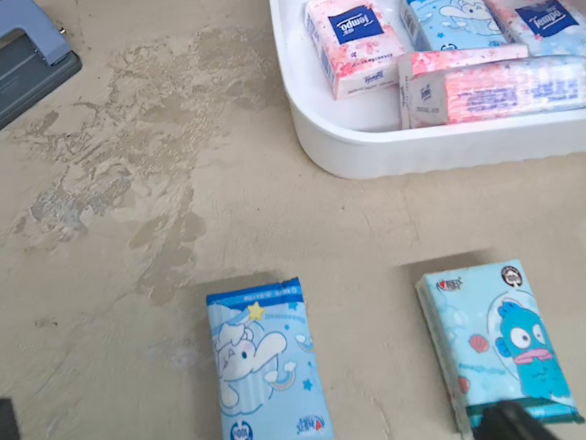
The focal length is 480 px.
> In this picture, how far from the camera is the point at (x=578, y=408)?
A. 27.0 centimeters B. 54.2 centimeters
A
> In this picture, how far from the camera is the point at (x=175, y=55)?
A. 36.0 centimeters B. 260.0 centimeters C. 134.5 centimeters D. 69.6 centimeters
A
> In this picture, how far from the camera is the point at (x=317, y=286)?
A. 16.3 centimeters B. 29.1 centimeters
B
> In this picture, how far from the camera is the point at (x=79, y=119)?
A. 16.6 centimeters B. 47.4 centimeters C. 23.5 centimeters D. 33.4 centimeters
D
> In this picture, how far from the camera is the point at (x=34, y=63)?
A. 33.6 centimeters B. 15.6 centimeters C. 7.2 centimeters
A
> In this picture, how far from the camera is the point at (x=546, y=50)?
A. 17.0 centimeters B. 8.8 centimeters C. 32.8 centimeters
C
